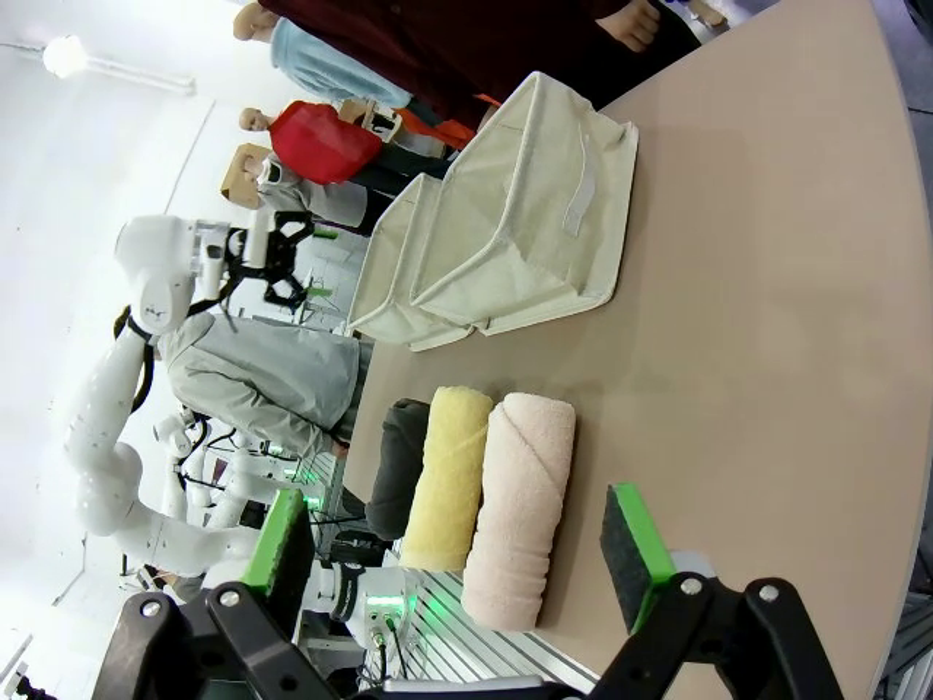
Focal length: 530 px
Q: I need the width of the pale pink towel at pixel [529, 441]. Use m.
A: 0.070
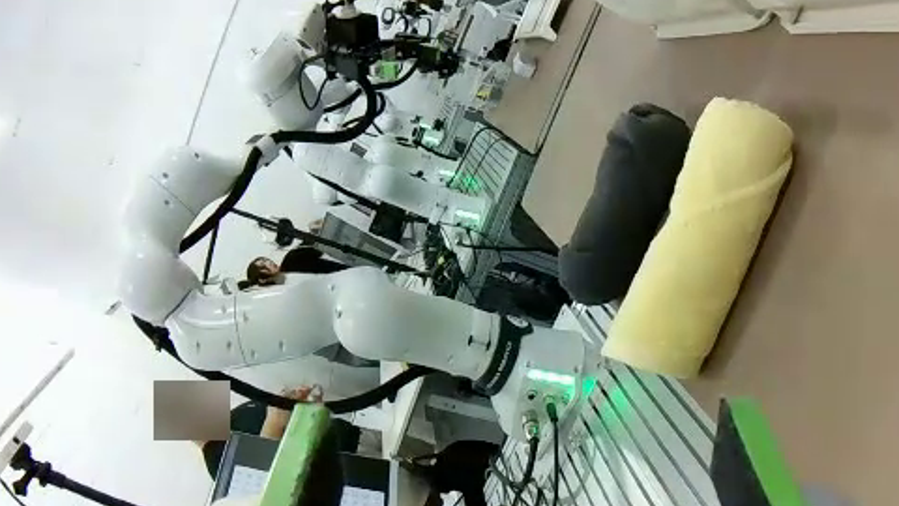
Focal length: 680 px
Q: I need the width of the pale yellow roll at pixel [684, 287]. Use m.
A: 0.069
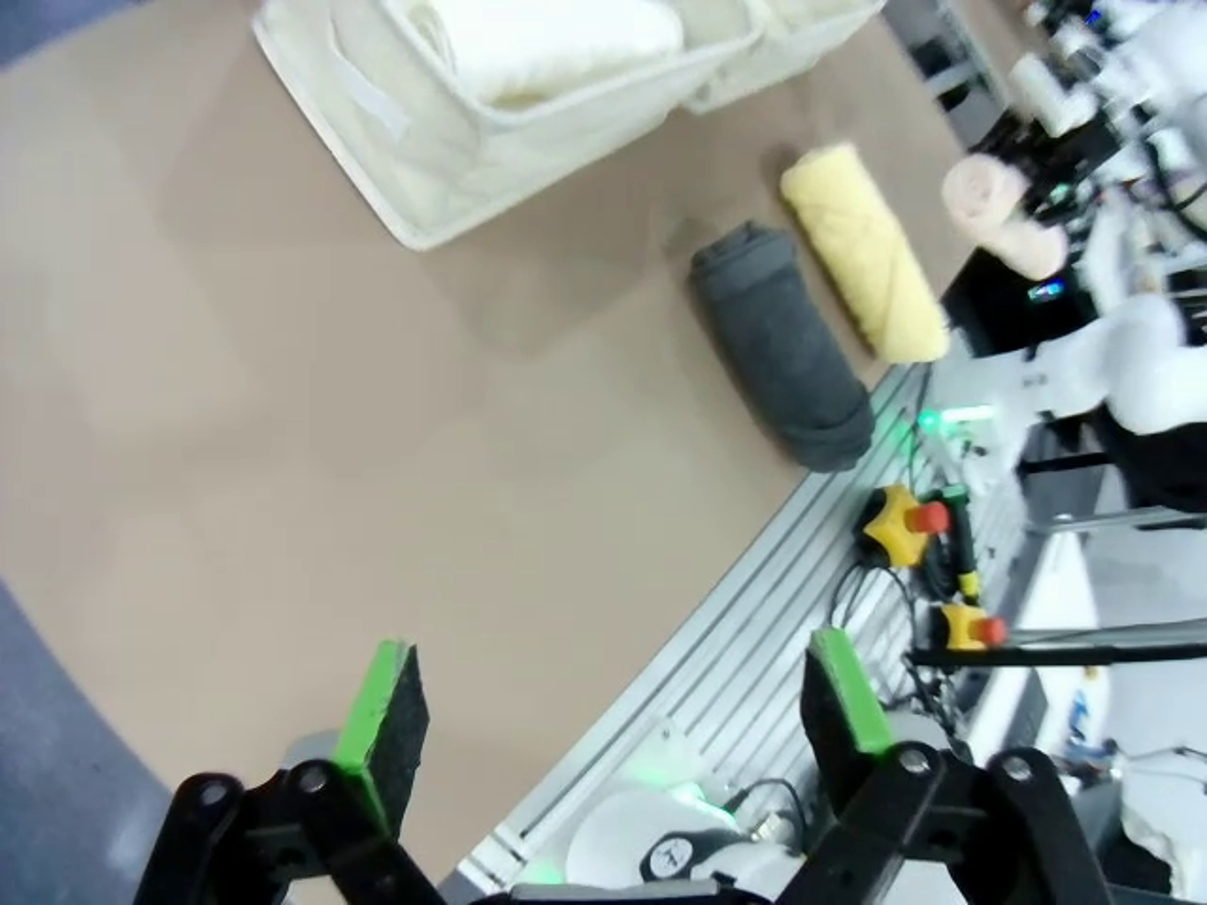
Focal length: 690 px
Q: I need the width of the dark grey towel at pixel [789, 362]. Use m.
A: 0.078
